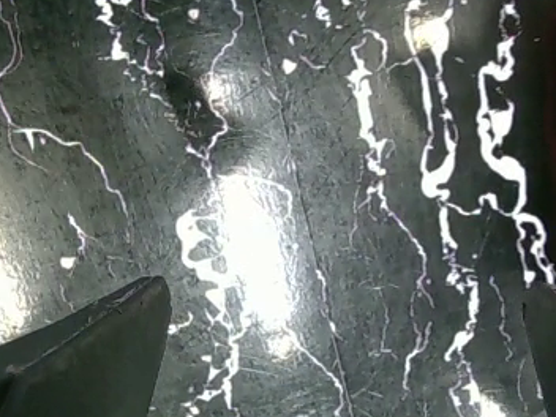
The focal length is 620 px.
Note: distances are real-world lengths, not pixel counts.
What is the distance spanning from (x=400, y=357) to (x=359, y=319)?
38 mm

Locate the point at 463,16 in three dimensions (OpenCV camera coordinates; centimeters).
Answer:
(9.6, -10.0, 31.1)

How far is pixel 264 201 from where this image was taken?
1.012 feet

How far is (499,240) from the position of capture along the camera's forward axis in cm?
34.7

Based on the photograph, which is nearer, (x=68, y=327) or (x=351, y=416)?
(x=68, y=327)

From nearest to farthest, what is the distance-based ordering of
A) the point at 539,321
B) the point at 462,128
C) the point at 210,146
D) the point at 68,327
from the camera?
the point at 68,327 < the point at 539,321 < the point at 210,146 < the point at 462,128

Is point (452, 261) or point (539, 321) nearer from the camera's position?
point (539, 321)

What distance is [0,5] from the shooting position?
0.866ft

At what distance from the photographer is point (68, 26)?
0.889 ft

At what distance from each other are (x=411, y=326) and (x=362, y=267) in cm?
5.0

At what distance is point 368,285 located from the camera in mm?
333

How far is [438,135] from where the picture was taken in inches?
12.69

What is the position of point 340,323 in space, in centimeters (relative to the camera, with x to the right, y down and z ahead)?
(3.4, 6.3, 33.4)

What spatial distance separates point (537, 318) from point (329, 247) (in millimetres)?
187

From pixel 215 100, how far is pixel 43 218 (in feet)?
0.304

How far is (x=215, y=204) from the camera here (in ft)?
0.994

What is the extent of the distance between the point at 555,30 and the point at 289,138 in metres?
0.162

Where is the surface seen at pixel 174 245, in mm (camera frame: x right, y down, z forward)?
(-49, 18, 303)

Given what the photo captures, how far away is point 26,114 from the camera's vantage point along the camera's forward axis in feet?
0.903

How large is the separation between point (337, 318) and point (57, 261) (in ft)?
0.466

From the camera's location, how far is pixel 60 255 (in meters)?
0.291

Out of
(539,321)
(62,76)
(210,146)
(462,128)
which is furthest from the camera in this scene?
(462,128)

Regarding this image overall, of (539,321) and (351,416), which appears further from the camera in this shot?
(351,416)
